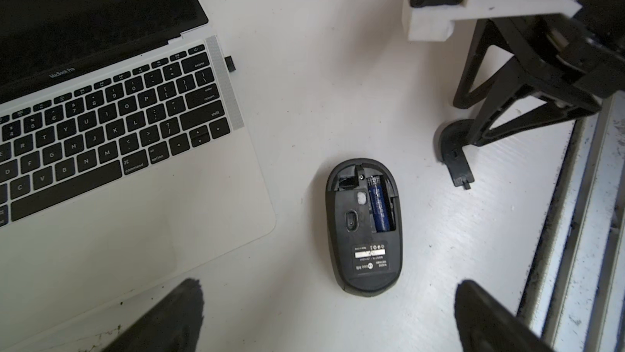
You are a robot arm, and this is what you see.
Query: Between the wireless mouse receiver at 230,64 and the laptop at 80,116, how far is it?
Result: My estimate is 5.9 in.
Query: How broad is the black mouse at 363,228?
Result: Looks like 2.2 in.
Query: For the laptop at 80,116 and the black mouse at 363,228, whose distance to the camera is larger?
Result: The laptop.
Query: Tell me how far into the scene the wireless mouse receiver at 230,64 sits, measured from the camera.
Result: Somewhere near 10.4 in.
